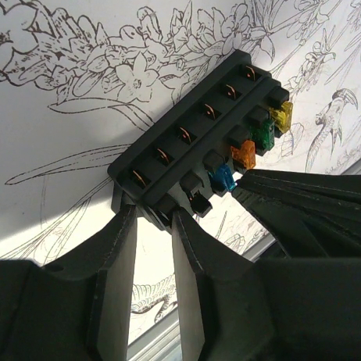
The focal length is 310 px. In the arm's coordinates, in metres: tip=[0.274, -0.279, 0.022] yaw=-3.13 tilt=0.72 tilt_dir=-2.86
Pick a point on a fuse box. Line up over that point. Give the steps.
Fuse box: pixel (203, 138)
Going straight down, the gripper lands at: (143, 211)
Offset right in the image ≈ 0.033 m
Offset up in the image ≈ 0.031 m
Image right, in the arm's axes = (cos(yaw), sin(yaw)) = (cos(-3.13), sin(-3.13)) = (-1.000, -0.012)
Image up, in the arm's axes = (-sin(yaw), cos(yaw)) = (0.012, -1.000)
Move = offset right × image right + offset up × image up = 0.033 × (-1.000, -0.012) + 0.031 × (0.012, -1.000) = (-0.033, -0.031) m
Goal = tip + move = (0.274, -0.279) + (-0.033, -0.031) = (0.241, -0.310) m
Distance to move = √((-0.033)² + (-0.031)²) = 0.045 m
Lined up already (within 0.02 m)? 0.045 ≥ 0.02, so no
